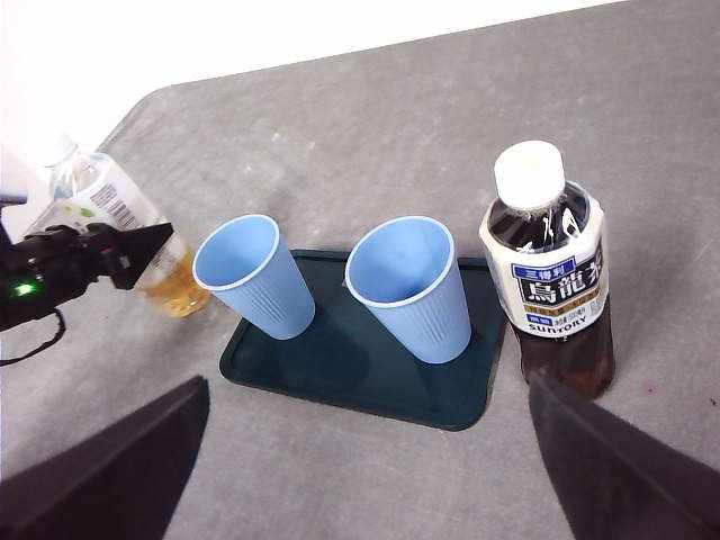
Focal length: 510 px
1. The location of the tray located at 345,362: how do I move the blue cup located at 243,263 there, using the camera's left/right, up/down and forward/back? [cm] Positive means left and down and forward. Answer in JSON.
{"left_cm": -9.7, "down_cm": 8.9, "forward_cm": -2.5}
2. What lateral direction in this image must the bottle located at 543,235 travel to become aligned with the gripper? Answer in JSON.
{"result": "left"}
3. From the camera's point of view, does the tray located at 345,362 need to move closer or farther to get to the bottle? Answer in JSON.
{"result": "closer"}
